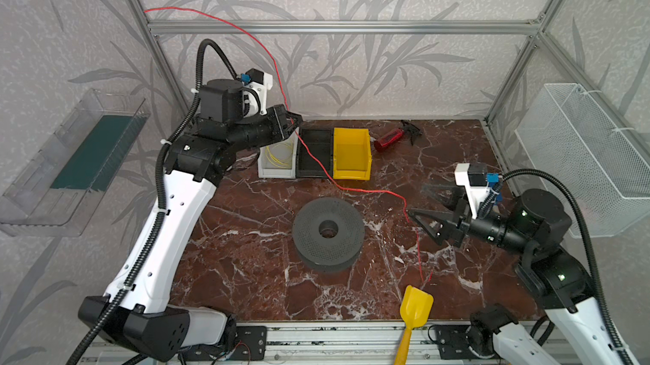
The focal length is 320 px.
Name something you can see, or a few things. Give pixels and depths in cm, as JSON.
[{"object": "grey cable spool", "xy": [313, 250], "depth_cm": 83.7}, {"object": "red black spray bottle", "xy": [386, 138], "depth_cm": 112.6}]
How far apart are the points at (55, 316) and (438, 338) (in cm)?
85.4
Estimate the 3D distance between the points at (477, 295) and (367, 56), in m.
0.787
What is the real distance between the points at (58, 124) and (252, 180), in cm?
52.7
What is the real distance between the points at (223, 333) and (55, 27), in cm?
73.3
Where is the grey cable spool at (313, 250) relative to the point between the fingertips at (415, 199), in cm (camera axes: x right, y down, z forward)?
-20.8, 17.3, 22.2
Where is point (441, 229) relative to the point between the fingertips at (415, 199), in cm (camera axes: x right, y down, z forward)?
2.8, 4.4, -6.2
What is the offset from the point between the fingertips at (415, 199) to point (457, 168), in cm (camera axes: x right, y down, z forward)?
4.8, -6.5, -8.1
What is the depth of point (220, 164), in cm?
47.6
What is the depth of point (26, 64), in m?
0.602
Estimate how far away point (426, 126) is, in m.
1.226
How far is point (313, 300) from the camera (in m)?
0.822
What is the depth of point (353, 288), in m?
0.837
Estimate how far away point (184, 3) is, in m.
0.923
